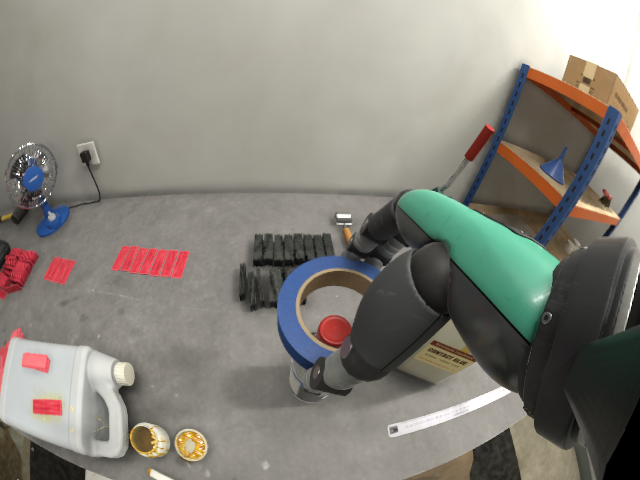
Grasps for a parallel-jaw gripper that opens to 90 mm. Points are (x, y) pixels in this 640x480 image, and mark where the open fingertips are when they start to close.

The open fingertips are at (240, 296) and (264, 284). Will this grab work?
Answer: No

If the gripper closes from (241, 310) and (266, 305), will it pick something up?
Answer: Yes

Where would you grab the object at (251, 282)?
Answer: [[241, 311], [265, 298]]

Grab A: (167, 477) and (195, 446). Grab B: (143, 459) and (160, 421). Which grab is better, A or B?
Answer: B

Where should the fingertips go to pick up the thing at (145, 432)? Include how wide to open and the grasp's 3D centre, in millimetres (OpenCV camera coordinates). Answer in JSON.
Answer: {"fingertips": [[151, 418], [154, 462]], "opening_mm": 81, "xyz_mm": [-276, 330, 256]}

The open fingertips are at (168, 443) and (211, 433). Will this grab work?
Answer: No

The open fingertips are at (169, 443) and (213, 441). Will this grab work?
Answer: No

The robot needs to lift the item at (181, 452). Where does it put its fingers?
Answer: [[176, 429], [208, 459]]

